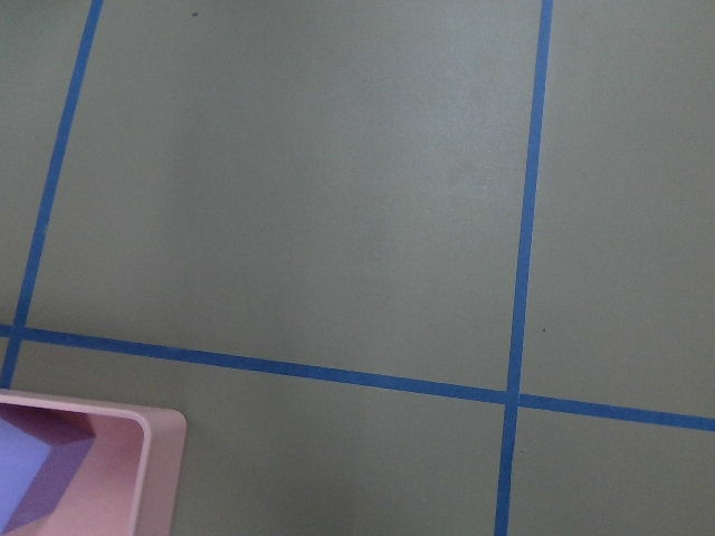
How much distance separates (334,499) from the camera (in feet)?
1.286

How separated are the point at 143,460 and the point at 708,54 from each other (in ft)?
1.841

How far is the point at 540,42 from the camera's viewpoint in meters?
0.462

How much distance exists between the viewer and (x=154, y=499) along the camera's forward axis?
32.9cm

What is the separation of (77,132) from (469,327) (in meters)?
0.370

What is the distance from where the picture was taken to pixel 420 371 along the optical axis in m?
0.410

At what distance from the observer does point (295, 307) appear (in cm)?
41.7

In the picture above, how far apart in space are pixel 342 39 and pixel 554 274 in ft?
0.904

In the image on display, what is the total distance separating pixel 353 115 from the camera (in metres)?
0.447

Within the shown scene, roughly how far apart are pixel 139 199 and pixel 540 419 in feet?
1.220

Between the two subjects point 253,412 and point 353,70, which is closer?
point 253,412

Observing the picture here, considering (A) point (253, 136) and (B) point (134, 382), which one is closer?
(B) point (134, 382)

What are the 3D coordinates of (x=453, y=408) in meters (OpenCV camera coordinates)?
(0.075, 0.112, 0.405)

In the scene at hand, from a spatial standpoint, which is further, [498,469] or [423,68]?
[423,68]

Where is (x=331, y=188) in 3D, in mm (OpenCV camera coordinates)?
(-22, -66, 435)

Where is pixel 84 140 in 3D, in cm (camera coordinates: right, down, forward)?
(-23.3, -10.8, 43.9)

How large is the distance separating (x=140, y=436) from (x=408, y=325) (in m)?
0.224

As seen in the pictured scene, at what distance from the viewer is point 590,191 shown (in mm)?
438

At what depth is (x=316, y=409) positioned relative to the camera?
1.324ft

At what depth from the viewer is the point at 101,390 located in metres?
0.403

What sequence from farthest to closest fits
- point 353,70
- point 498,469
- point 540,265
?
point 353,70, point 540,265, point 498,469

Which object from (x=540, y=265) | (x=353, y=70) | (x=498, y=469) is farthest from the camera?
(x=353, y=70)

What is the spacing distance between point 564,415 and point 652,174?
22.0 centimetres
